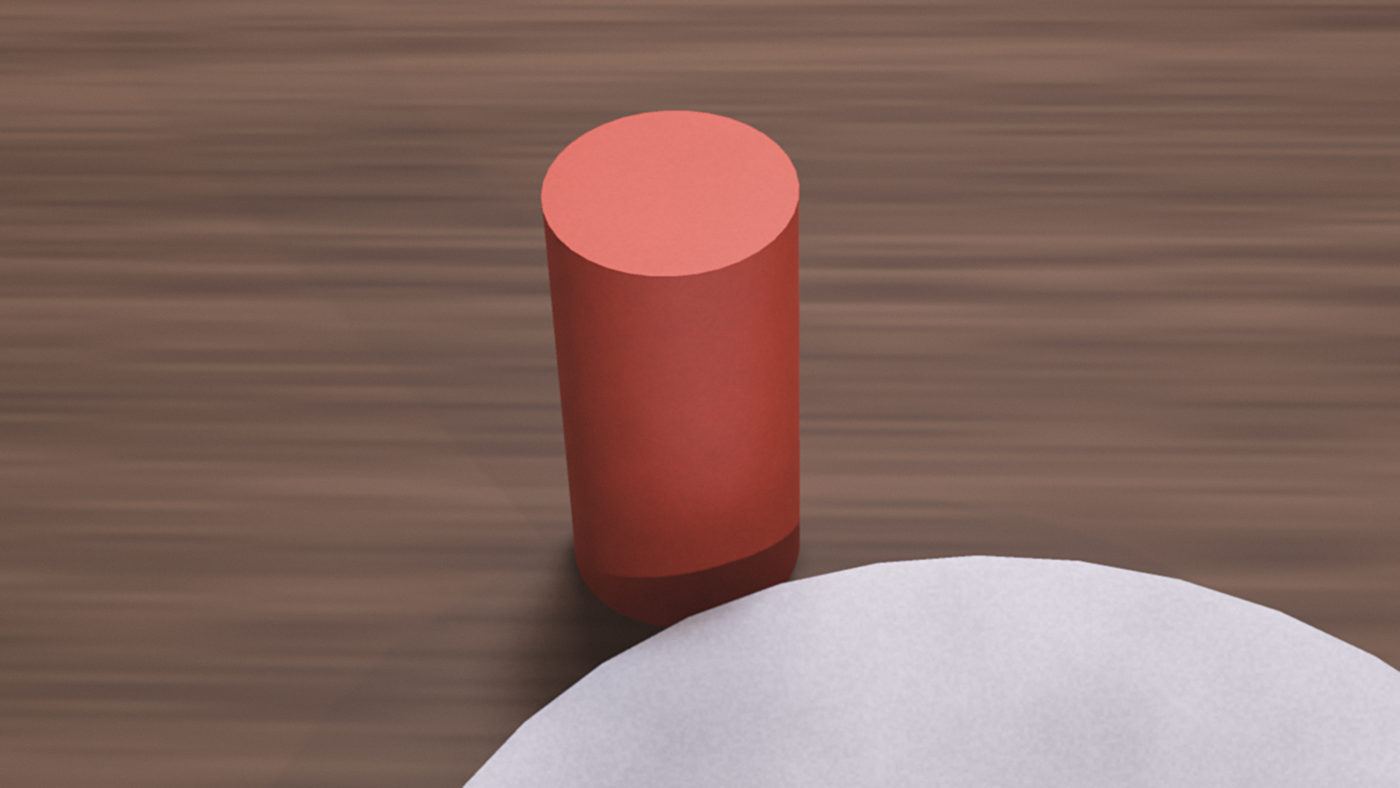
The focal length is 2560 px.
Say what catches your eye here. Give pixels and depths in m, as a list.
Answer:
- cylinder (677, 359): 0.317 m

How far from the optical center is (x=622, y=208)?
0.317 metres

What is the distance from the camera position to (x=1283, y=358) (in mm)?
388

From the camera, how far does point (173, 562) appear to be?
0.365 metres

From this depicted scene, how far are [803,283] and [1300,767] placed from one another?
122 millimetres

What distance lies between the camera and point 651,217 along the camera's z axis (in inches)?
12.43

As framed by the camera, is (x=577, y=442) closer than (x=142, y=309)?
Yes

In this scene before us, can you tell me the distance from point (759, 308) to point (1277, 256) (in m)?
0.122

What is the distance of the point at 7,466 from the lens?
380 mm

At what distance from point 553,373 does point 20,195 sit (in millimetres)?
101

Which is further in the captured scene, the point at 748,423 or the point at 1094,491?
the point at 1094,491

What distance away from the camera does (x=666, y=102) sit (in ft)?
1.436

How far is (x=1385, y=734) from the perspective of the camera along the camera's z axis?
0.317 metres

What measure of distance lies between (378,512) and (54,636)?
49 millimetres

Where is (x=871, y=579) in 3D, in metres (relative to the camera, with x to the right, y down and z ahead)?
(0.022, 0.024, 0.335)

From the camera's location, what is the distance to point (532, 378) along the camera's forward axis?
0.390 metres

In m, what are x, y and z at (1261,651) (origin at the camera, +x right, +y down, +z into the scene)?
(0.072, 0.033, 0.326)
